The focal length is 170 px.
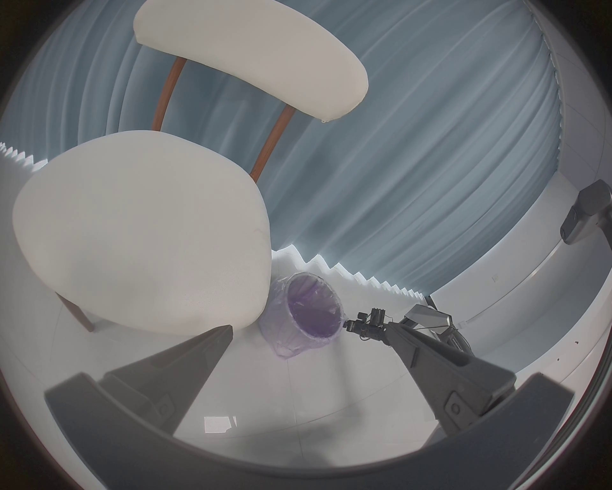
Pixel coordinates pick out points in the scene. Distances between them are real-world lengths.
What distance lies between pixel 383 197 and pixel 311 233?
0.42 m

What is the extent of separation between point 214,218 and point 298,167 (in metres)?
0.49

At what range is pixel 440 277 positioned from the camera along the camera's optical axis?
5.000ft

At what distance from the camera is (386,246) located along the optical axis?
3.291ft

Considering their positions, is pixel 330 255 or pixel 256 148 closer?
pixel 256 148

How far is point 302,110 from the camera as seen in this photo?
0.941ft

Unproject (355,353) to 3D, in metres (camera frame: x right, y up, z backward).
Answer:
(0.254, -0.551, -0.733)

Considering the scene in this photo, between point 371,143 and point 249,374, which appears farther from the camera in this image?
point 371,143

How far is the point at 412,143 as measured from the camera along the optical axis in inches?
21.37

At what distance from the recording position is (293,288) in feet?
1.85

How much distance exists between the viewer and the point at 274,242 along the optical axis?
2.663 feet

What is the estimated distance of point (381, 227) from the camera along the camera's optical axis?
2.762ft

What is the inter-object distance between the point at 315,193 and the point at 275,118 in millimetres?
307

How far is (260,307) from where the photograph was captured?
17.6 centimetres

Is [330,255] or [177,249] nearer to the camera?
[177,249]

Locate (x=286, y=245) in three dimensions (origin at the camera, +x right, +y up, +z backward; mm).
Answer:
(-106, 0, -883)

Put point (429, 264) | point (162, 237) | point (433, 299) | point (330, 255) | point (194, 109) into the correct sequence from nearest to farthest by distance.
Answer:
point (162, 237), point (194, 109), point (330, 255), point (429, 264), point (433, 299)

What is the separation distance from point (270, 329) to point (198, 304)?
36.5 cm

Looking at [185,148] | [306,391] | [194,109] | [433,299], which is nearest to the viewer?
[185,148]

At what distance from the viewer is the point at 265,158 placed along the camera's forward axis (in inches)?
15.68

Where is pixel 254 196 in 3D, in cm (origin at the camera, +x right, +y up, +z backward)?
(-9.6, 9.2, -29.4)

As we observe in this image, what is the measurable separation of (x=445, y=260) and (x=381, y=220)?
102.9cm

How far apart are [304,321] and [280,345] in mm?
201
